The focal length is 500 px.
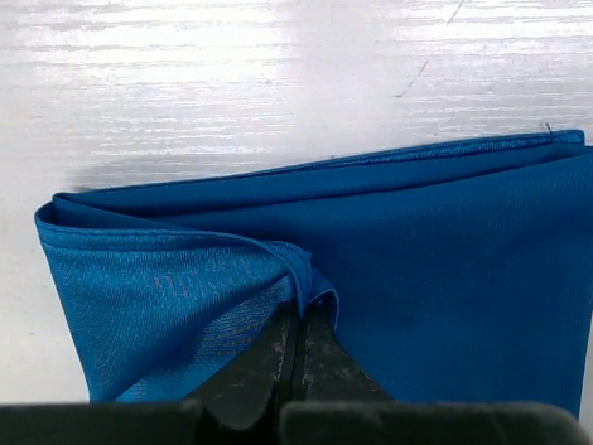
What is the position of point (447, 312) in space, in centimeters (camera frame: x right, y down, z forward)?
(4.8, 2.8, 15.3)

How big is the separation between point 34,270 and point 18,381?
4.8 centimetres

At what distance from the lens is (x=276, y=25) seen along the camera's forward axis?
5.31 inches

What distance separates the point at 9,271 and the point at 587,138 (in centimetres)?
18.4

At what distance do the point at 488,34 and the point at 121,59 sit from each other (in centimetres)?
9.9

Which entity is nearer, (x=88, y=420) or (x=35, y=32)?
(x=88, y=420)

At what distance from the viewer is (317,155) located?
0.146 metres

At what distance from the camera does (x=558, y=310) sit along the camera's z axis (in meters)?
0.152

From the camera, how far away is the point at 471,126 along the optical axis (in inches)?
5.51

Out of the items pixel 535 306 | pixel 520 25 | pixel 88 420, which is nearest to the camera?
pixel 88 420

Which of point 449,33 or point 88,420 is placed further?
point 449,33

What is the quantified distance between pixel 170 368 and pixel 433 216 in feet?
0.313

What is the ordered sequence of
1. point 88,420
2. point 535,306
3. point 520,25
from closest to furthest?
1. point 88,420
2. point 520,25
3. point 535,306

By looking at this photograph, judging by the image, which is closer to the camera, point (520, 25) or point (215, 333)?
point (520, 25)

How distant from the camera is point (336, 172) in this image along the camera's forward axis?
143mm

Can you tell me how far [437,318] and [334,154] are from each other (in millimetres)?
61

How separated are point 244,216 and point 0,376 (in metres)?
0.114

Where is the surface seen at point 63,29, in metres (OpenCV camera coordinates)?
(-0.062, -0.051, 0.138)

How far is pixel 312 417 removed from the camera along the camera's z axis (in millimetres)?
33

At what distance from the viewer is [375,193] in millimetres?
141

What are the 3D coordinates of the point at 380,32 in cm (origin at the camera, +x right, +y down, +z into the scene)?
(2.2, -5.0, 13.4)

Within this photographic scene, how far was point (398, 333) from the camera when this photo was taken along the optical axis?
6.15 inches

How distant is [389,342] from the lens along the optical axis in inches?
6.21
